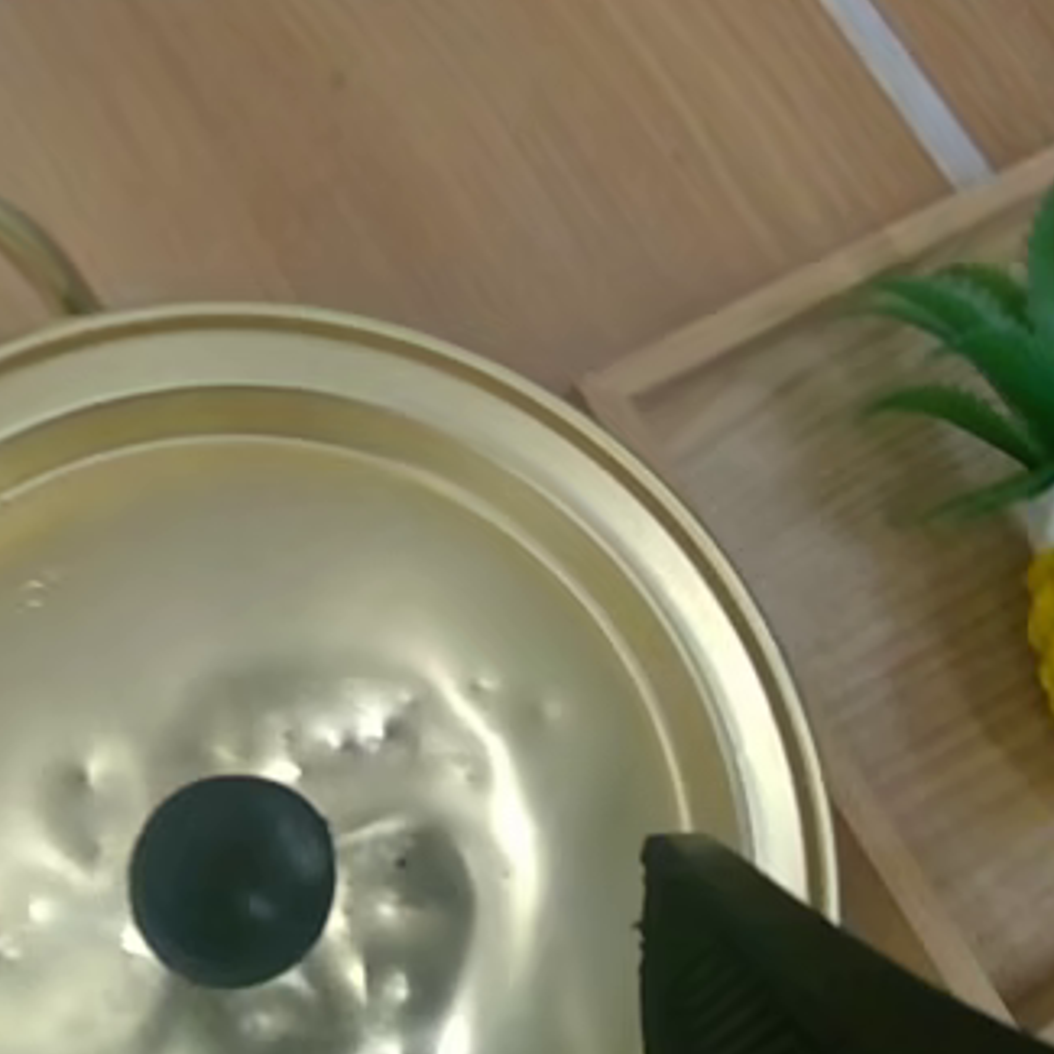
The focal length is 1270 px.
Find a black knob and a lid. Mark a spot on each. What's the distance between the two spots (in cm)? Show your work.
Black knob: at (235, 854), depth ≈ 15.0 cm
Lid: at (141, 559), depth ≈ 18.8 cm
Gap across the image ≈ 4.2 cm
Depth gap = 18.8 − 15.0 = 3.8 cm
Distance = √(gap across the image² + depth gap²) = √(4.2² + 3.8²) = 5.7 cm
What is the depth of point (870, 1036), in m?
0.08
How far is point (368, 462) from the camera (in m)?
0.20
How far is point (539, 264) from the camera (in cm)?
29.0
